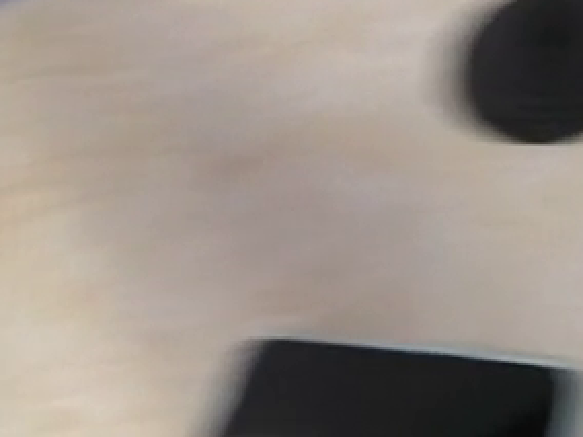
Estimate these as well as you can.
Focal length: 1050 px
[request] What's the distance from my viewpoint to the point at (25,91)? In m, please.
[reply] 0.661 m
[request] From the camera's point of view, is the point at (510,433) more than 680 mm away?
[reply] no
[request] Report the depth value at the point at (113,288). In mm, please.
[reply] 515 mm
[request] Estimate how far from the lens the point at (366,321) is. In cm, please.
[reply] 45.4 cm
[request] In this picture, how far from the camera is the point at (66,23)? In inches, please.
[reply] 27.6 in
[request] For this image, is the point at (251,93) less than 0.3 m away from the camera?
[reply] no
